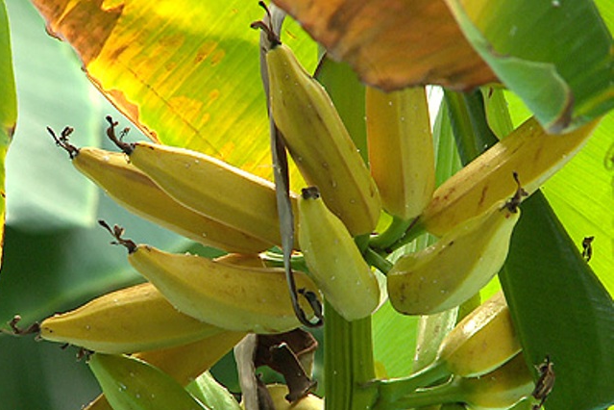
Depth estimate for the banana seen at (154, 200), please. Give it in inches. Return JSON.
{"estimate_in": 31.7}
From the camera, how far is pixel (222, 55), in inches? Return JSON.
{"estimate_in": 39.9}
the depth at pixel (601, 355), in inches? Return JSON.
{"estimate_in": 29.6}
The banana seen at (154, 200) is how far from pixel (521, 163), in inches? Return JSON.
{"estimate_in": 7.3}
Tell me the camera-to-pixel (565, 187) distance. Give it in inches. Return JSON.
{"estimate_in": 37.0}
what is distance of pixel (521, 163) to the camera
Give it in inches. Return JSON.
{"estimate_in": 29.9}
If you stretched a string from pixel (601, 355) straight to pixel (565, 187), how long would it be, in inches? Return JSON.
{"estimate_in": 8.2}
